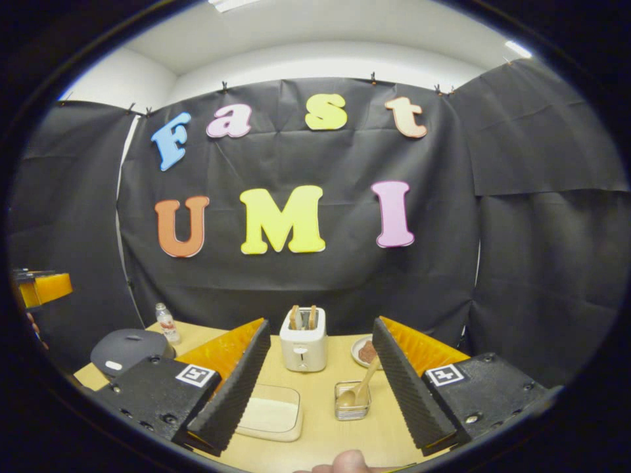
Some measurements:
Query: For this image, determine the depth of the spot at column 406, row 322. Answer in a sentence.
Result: The depth of the spot at column 406, row 322 is 85.0 centimeters.
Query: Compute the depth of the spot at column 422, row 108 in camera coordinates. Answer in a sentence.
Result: The distance between the lens and the spot at column 422, row 108 is 90.7 centimeters.
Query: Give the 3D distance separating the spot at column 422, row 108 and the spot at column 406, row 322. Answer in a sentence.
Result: As the crow flies, the spot at column 422, row 108 to the spot at column 406, row 322 is 133.9 centimeters.
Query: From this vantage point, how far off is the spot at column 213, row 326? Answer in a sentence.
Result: From where the picture was taken, the spot at column 213, row 326 is about 85.1 centimeters away.
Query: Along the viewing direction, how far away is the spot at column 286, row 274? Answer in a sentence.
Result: The distance between the lens and the spot at column 286, row 274 is 87.6 centimeters.
